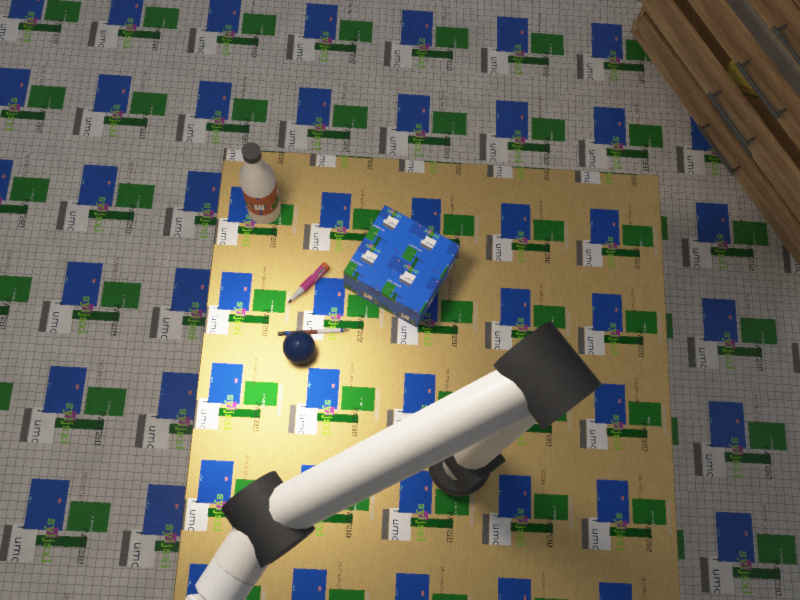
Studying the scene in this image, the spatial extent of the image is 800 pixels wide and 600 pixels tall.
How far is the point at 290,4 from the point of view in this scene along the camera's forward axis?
2.56 metres

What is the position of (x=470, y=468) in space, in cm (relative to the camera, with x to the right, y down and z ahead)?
(10.5, 25.1, 133.4)

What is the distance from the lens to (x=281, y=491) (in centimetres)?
104.8

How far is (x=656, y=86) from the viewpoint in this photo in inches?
100.25

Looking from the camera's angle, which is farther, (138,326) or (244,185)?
(138,326)

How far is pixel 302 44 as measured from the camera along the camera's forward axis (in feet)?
8.29

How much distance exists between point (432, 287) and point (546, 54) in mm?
1294

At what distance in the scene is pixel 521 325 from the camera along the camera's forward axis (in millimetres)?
1598

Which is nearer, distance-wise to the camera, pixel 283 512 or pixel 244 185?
pixel 283 512

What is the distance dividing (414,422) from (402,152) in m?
1.55

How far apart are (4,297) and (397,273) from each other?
4.053ft

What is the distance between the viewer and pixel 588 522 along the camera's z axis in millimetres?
1499

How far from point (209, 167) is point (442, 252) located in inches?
42.15

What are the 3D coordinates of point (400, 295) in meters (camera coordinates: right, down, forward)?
(0.001, -0.008, 1.513)

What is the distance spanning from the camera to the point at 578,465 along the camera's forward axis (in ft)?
5.01

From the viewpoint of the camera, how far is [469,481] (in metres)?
1.34

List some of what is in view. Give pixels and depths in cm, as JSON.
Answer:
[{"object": "ball", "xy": [298, 346], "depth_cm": 150.7}, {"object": "box", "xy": [400, 265], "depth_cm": 153.0}]

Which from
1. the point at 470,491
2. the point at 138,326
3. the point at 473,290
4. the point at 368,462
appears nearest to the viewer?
the point at 368,462
